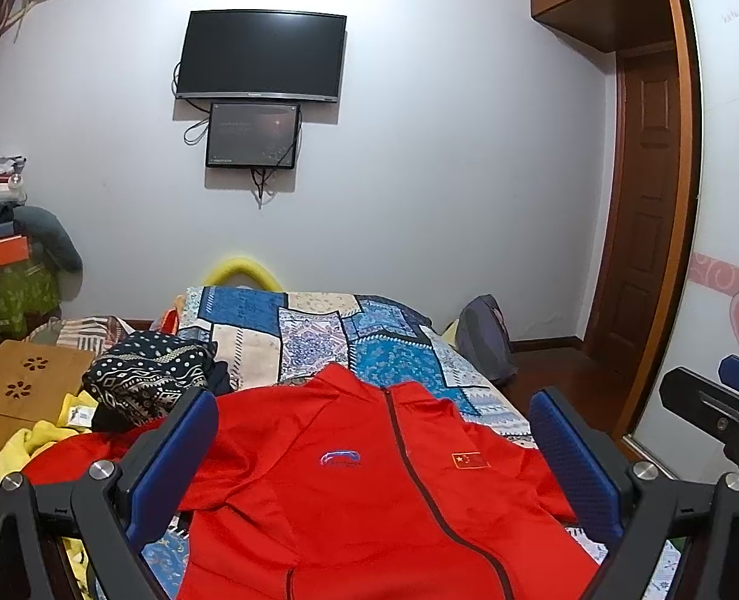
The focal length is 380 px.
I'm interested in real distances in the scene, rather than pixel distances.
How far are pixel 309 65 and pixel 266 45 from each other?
22.0cm

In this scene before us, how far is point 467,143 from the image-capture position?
171.3 cm

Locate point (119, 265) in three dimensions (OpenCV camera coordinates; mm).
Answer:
(-1208, -155, 1508)

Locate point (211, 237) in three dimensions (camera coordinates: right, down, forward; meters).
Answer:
(-0.722, -0.279, 1.588)

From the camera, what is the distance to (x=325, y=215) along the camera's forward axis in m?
1.676

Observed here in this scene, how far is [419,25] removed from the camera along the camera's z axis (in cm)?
146.2

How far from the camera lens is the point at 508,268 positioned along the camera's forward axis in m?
1.989

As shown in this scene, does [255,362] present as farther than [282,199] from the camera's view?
No

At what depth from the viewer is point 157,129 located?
1.365 meters

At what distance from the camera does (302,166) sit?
5.189 ft

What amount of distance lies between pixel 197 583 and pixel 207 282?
1.541 meters

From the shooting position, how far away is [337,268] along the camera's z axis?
5.817ft

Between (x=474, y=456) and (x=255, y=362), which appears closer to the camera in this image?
(x=474, y=456)

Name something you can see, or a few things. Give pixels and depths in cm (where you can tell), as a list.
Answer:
- dark patterned garment (148, 374): 47.5 cm
- blue patchwork bedspread (367, 331): 94.0 cm
- red zip jacket (361, 507): 40.5 cm
- wooden board (14, 392)

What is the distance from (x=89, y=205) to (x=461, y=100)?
190.6 cm

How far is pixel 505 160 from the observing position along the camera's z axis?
1788 mm

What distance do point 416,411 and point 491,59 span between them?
182.6 cm

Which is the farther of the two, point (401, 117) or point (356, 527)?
point (401, 117)
